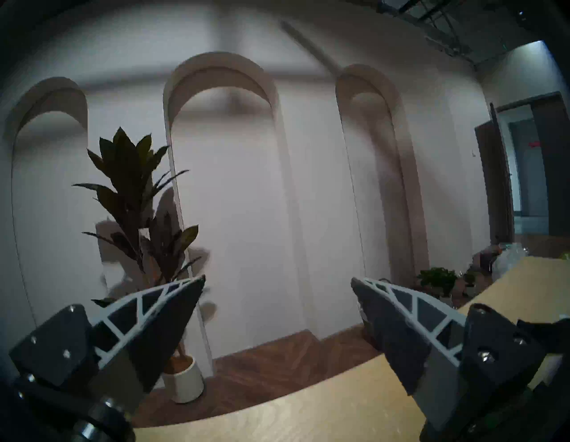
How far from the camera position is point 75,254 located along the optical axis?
1223mm

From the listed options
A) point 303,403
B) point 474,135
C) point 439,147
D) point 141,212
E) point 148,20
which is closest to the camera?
point 303,403

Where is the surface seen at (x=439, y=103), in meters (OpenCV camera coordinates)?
(1.796, -1.309, 2.129)

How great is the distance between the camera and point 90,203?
1.269 m

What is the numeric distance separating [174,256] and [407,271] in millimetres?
2155

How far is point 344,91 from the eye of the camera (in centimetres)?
194.6

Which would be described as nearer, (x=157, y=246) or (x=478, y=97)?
(x=157, y=246)

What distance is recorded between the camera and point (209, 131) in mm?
1553

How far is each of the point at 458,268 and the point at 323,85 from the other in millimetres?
2349

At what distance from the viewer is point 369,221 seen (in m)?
1.989

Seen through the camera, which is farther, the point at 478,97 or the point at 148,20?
the point at 478,97

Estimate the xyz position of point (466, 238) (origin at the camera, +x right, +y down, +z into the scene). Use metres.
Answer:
(2.123, 0.217, 2.194)

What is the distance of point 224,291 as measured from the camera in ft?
5.128

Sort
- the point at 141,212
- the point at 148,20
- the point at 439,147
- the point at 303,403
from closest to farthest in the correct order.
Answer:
the point at 303,403, the point at 141,212, the point at 148,20, the point at 439,147

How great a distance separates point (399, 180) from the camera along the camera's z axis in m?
2.123

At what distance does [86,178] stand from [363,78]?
252.2 centimetres

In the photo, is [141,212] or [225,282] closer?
[141,212]

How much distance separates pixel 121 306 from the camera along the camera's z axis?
0.229 feet

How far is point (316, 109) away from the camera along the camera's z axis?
1.622 meters

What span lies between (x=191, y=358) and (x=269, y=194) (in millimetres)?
1230

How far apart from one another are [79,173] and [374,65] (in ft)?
8.502

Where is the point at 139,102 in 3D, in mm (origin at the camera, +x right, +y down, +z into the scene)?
(-892, -736, 1223)

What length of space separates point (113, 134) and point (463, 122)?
156.82 inches
